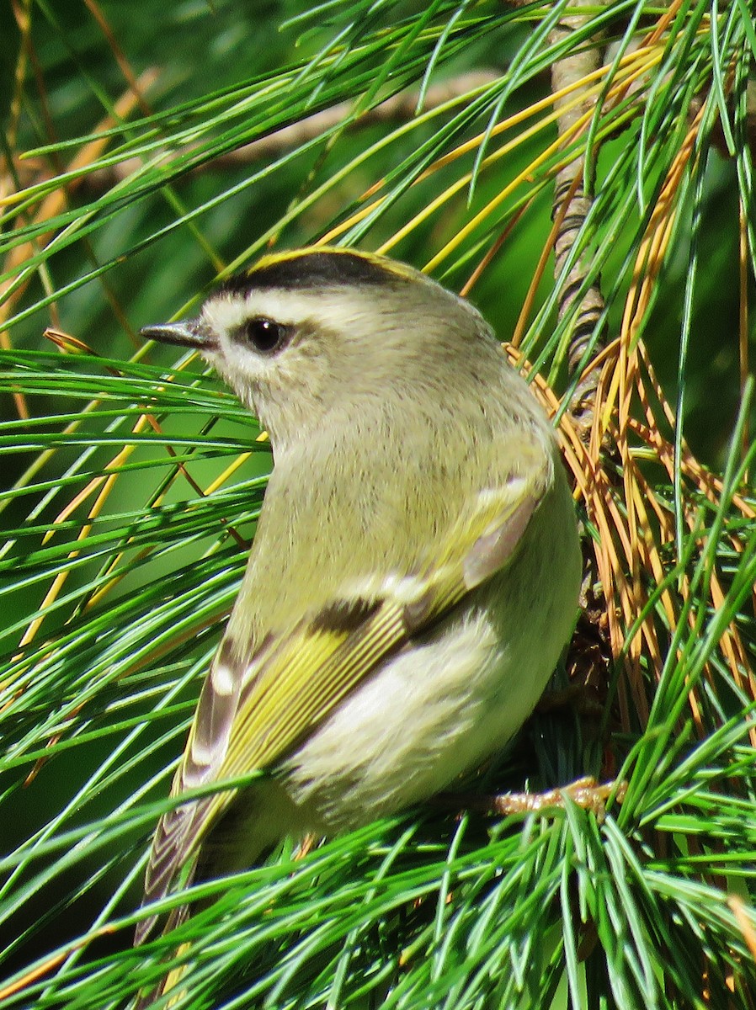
Tell me the distance from the viewpoint to the small bird @ (368, 560). Answer in centimeters. Tell me briefly.
Answer: 16.1 cm from the camera.
Where along the depth axis is point (115, 629), counting from the camera in centimeters? Tell me briefly.
Answer: Maybe 15.4 cm.
what depth is point (109, 668) at
Answer in centimeters. Tell me briefly.
Answer: Roughly 15.2 cm.
how far away is point (279, 374) from the camera in this shot
Answer in centimeters. Answer in a sentence.
Answer: I'd say 18.2 cm.
